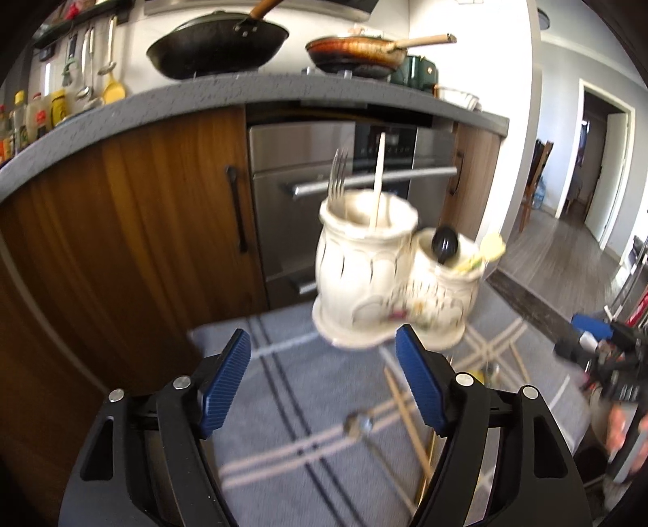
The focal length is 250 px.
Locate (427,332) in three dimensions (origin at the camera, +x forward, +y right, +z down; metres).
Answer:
(0.241, 0.108, 0.067)

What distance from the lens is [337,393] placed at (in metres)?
0.229

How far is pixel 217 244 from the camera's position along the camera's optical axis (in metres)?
0.388

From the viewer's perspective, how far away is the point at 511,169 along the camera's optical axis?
0.778 metres

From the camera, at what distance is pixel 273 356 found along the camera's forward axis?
26.3cm

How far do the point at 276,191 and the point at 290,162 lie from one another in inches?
2.15

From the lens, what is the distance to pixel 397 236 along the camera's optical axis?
18.3cm

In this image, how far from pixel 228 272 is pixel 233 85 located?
311 millimetres

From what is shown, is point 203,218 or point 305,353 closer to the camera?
point 305,353

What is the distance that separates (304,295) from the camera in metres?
0.559

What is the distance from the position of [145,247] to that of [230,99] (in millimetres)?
249

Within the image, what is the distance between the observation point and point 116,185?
24.1 centimetres

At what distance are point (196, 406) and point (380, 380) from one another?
21.6cm

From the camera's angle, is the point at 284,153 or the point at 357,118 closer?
the point at 284,153

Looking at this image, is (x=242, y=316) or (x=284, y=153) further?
(x=242, y=316)

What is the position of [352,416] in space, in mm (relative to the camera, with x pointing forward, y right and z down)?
(207, 27, 142)

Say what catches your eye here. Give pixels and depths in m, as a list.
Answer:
- silver utensil [359,424]: 0.201 m

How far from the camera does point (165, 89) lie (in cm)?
19.7
